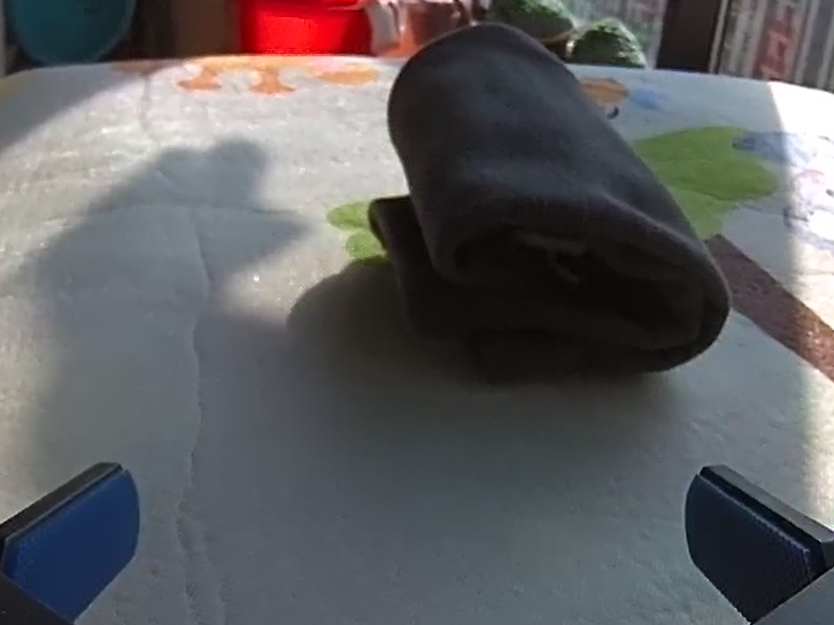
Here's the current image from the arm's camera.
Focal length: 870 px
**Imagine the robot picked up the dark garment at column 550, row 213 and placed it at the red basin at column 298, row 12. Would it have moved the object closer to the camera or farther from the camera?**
farther

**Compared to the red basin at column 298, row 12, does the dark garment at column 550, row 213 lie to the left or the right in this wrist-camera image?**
right

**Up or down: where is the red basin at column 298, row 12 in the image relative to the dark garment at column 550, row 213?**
up

